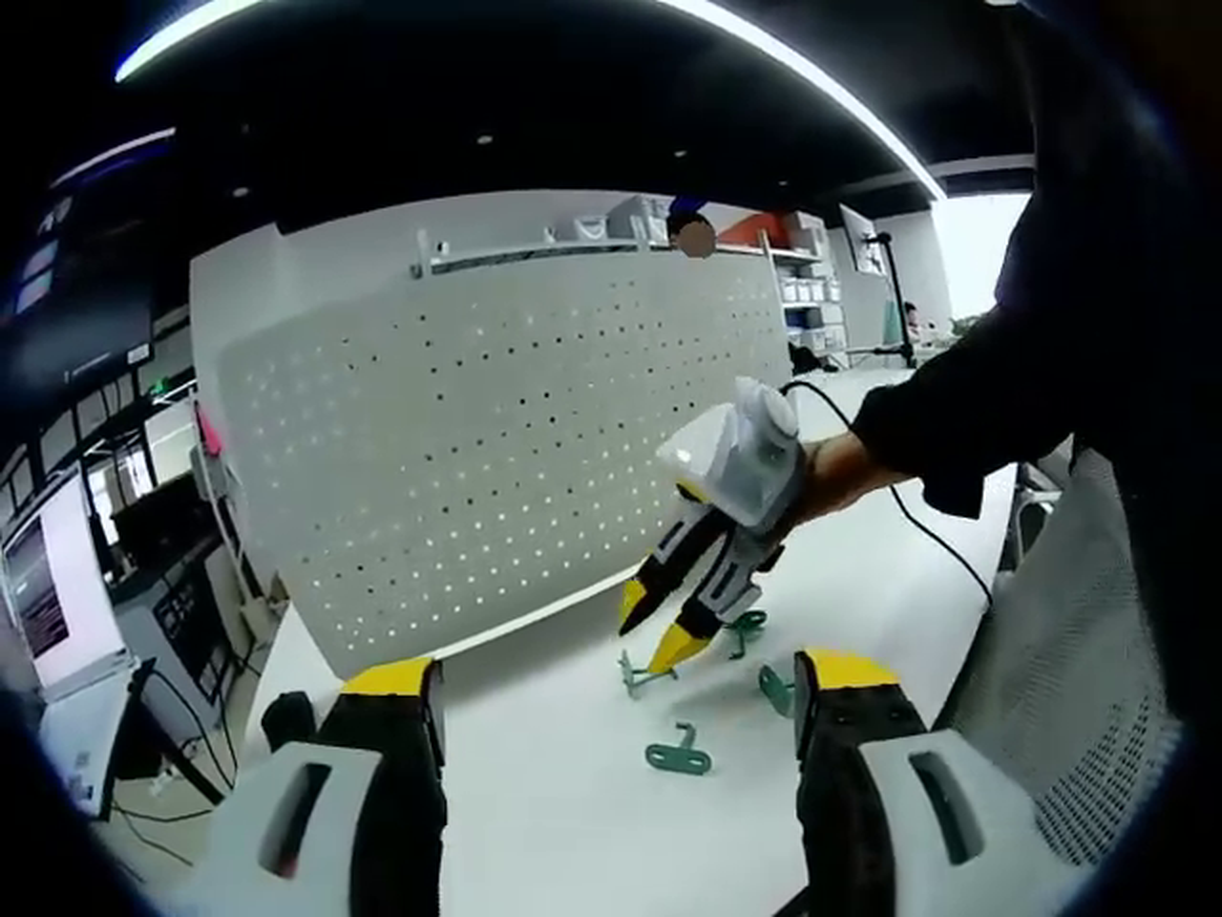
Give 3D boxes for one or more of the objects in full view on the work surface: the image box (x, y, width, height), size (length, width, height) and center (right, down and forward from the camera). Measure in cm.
1. green metal hook: [645, 722, 67, 54], [4.1, 3.8, 1.9], [5.1, 19.4, 21.4] cm

